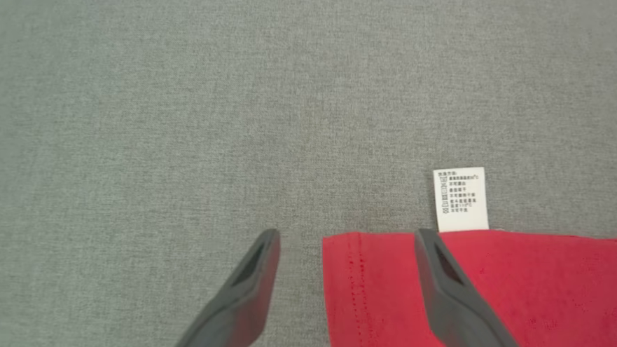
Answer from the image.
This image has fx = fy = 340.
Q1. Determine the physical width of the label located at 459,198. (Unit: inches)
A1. Approximately 1.0 in.

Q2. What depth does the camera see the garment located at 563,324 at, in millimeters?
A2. Around 150 mm.

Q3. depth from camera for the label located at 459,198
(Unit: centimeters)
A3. Approximately 17.1 cm.

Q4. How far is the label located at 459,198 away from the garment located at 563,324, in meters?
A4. Somewhere around 0.073 m.

